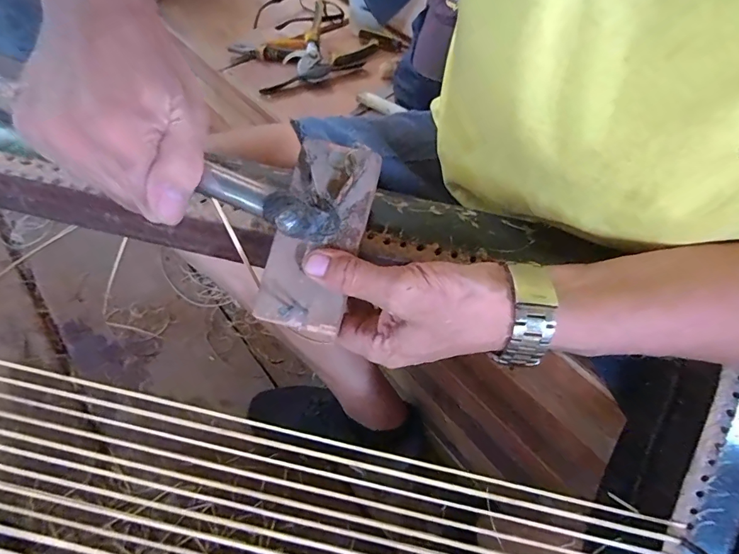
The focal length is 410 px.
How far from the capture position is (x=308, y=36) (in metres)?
0.749

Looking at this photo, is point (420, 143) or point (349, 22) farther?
point (349, 22)

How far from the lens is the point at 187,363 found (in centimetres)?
73.5

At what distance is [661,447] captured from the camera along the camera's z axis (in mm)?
324

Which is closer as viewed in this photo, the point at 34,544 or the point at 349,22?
the point at 34,544

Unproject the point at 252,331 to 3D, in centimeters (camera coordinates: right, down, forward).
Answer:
(-22.1, 10.3, 78.2)

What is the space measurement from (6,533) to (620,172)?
47.8 cm

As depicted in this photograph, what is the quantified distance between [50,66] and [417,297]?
0.732ft

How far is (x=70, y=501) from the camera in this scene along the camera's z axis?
11.97 inches

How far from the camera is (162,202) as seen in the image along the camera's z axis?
0.218 meters

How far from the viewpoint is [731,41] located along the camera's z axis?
6.63 inches

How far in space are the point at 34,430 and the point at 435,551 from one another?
0.316 m

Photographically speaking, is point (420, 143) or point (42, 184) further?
point (420, 143)

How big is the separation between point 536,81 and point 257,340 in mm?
663

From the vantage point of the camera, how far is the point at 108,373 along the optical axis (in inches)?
28.28

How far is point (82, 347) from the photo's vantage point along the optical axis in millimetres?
747

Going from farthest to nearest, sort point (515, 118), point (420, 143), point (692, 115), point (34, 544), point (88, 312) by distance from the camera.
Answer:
point (88, 312), point (420, 143), point (34, 544), point (515, 118), point (692, 115)

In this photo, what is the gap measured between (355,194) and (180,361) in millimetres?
597

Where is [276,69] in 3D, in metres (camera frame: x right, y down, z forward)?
(-0.164, -0.364, 0.725)

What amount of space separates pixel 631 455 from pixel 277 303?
12.99 inches

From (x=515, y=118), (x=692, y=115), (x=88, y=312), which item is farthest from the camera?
(x=88, y=312)

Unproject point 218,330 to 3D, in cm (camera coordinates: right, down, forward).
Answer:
(-28.2, 10.0, 77.1)

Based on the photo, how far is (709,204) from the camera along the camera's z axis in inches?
9.01
